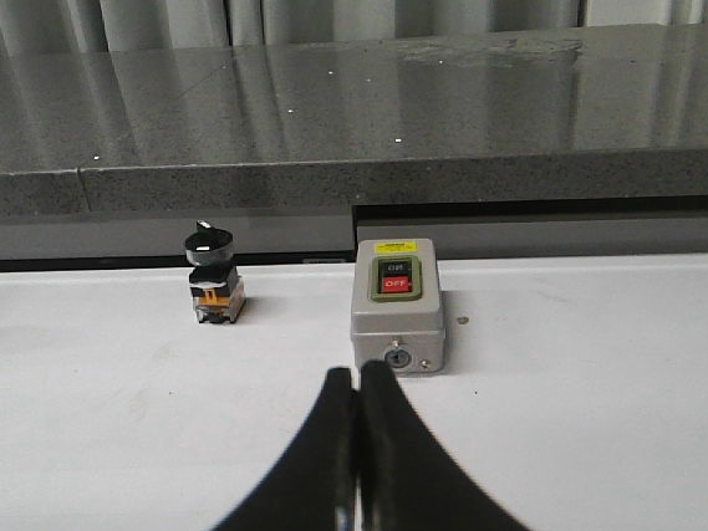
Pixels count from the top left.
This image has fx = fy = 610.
Query: i need the depth for the point at (50, 478)
Measure in centimetres. Roughly is fine. Don't use digits.
Result: thirty-four centimetres
Query: For this image, is the point at (641, 406) less than 90 centimetres away from the camera? Return a boolean.
Result: true
Query: How far does the camera sit from the point at (325, 284)? Measure in centimetres. Roughly is fine. Don't use digits.
Result: fifty-one centimetres
